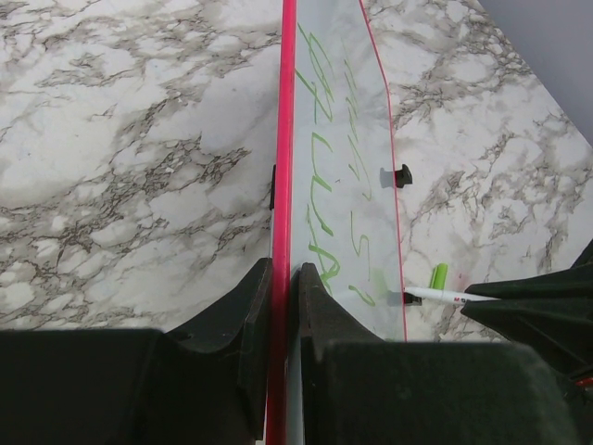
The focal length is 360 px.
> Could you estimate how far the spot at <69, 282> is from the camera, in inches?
The spot at <69, 282> appears at a camera distance of 12.4 inches.
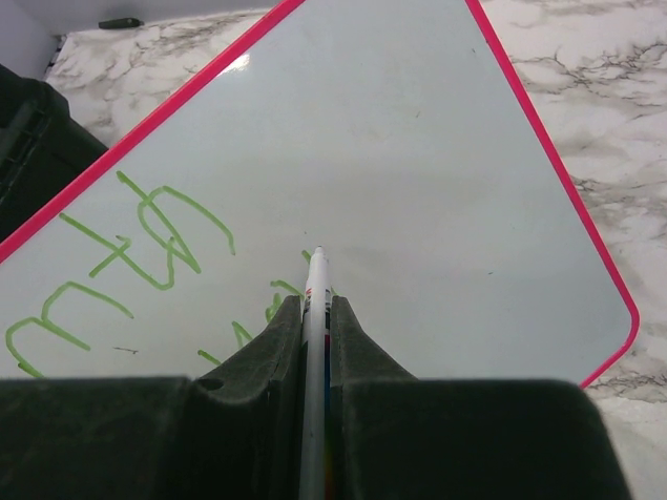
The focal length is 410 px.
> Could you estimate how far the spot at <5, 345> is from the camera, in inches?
The spot at <5, 345> appears at a camera distance of 7.3 inches.
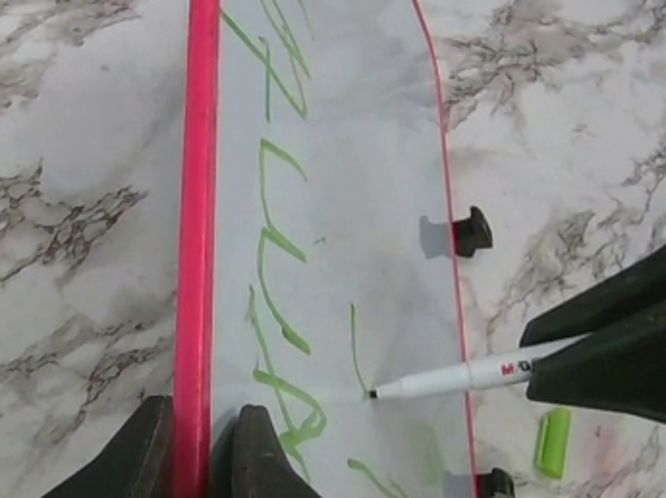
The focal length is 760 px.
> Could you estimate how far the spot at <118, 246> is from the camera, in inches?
The spot at <118, 246> appears at a camera distance of 15.2 inches.
